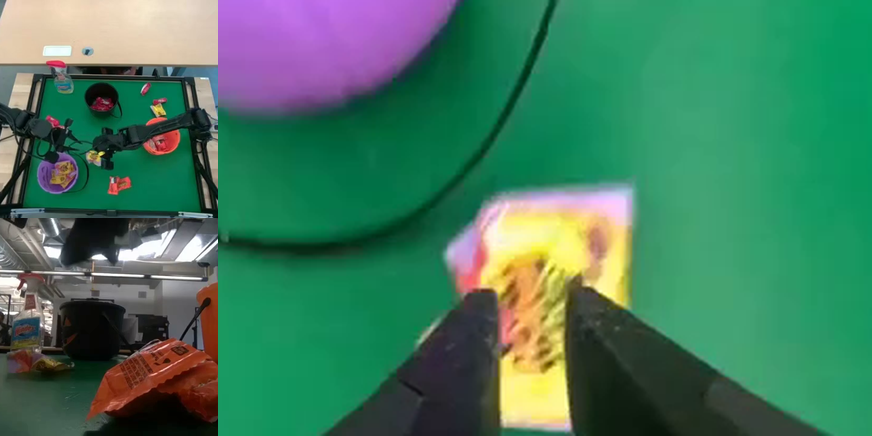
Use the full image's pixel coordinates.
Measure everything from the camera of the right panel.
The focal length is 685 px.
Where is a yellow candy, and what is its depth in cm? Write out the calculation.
Position in the image: (547, 259)
Opposite edges: (539, 190), (539, 430)
Span in the image = 430 - 190 = 240 px
Real span: about 8.5 cm
Depth = focal length * real span / span in the image = 685 * 8.5 / 240 = 24.3 cm
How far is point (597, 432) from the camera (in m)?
0.09
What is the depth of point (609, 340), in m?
0.08
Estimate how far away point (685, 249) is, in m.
0.24
